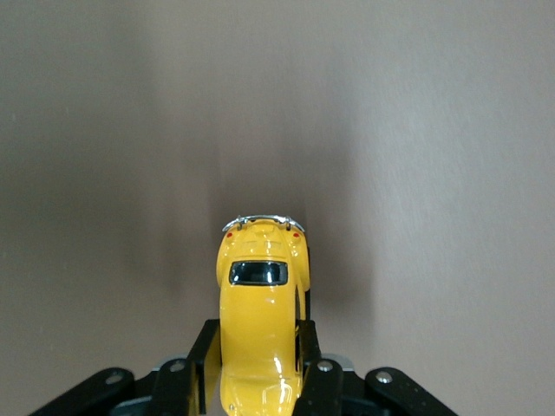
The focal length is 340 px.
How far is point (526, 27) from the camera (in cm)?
15.5
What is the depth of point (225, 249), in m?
0.15
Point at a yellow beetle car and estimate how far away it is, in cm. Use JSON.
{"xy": [263, 276], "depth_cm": 14.7}
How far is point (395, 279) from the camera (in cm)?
17.8
